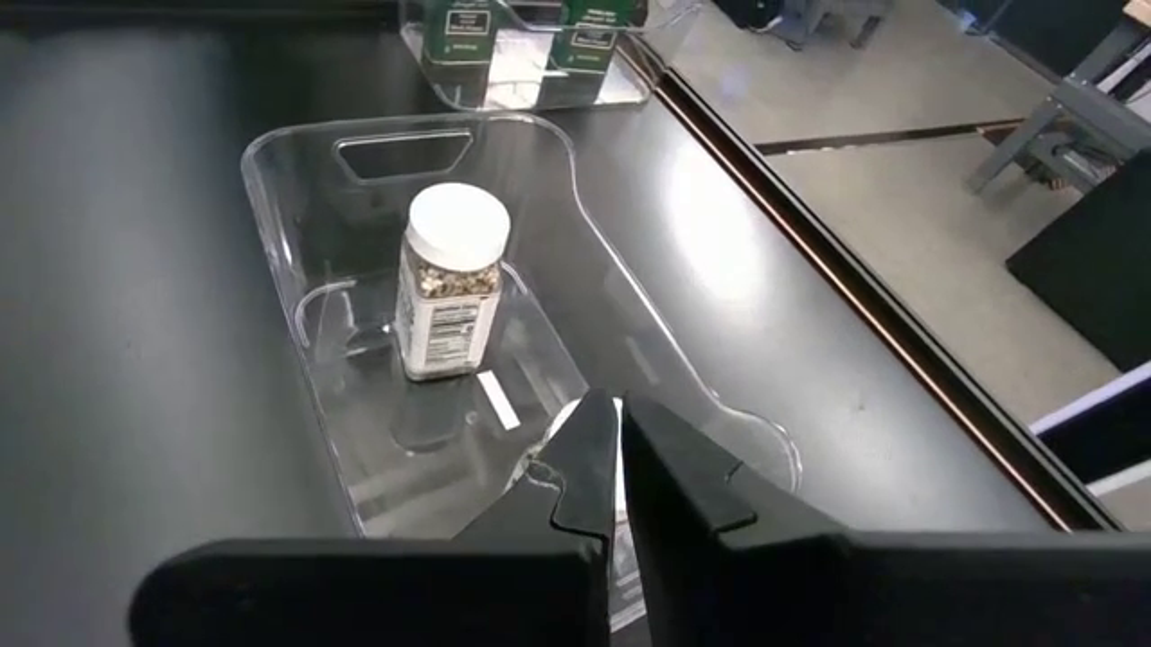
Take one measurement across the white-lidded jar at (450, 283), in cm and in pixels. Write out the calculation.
Real span: about 4.8 cm
Opposite edges: (399, 275), (498, 291)
Span in pixels = sqrt((498 - 399)^2 + (291 - 275)^2) = 100 px
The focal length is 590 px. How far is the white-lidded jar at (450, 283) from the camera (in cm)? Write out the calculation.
Distance = focal length * real span / span in pixels = 590 * 4.8 / 100 = 28.3 cm
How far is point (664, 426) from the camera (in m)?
0.088
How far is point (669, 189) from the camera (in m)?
0.524
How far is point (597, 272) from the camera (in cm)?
33.5
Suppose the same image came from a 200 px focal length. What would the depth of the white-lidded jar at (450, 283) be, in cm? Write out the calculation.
Distance = focal length * real span / span in pixels = 200 * 4.8 / 100 = 9.6 cm
